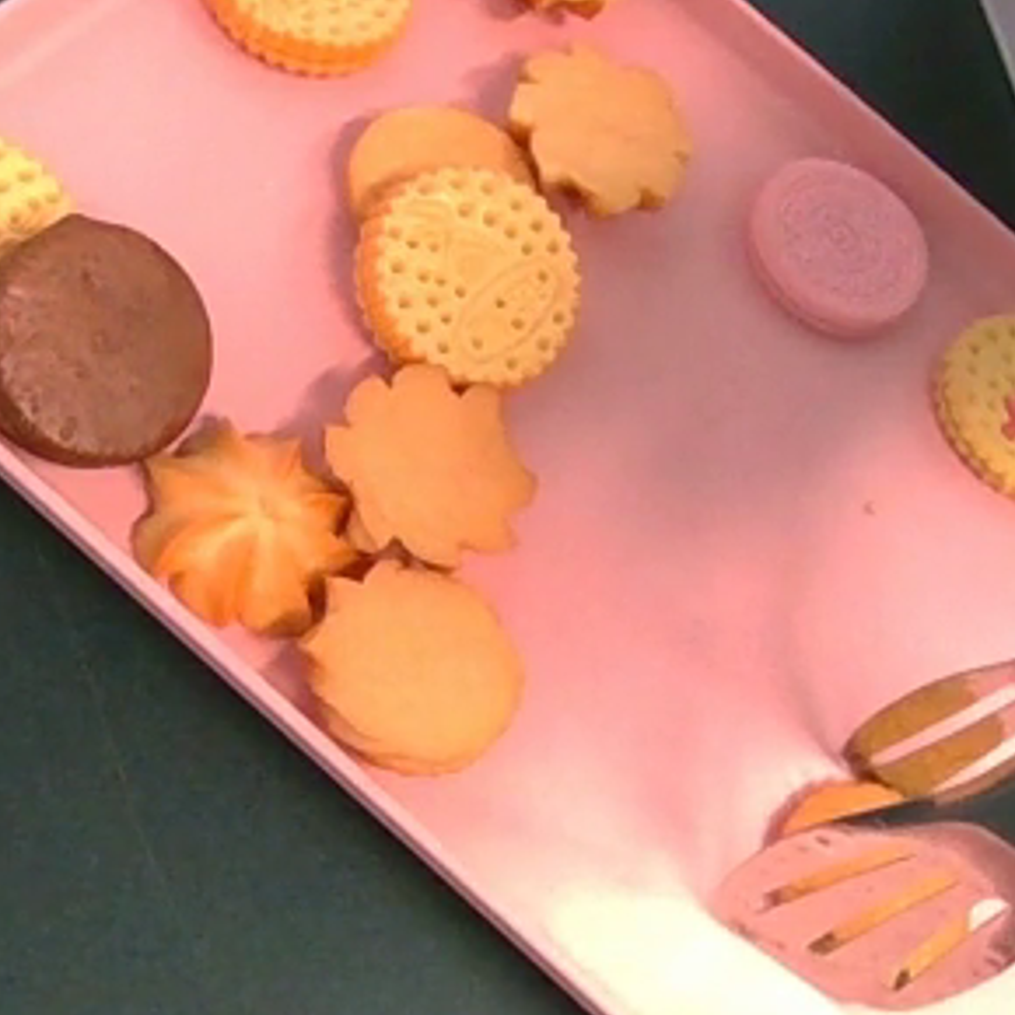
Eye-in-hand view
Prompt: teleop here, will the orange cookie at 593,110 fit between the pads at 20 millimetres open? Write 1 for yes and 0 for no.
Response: 0

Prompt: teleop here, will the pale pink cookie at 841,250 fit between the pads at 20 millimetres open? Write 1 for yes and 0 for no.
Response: 0

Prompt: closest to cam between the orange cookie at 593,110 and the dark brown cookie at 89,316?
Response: dark brown cookie

